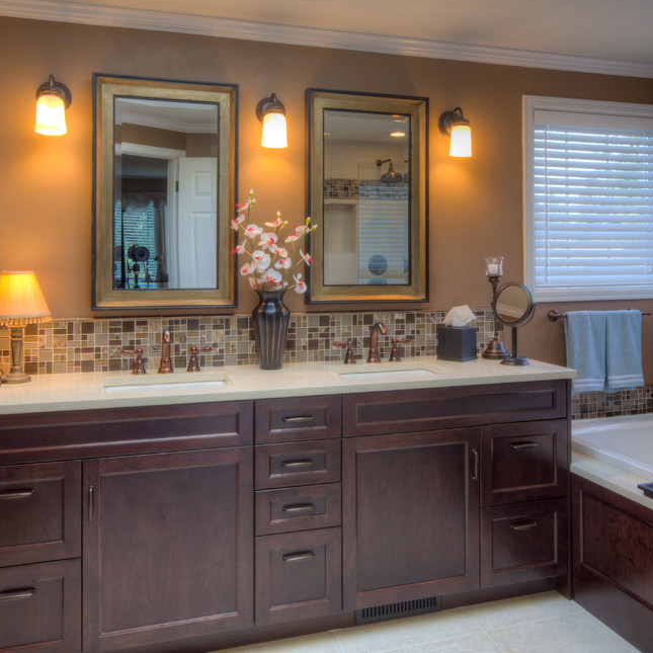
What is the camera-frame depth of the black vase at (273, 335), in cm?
268.2
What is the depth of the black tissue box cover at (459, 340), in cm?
294.5
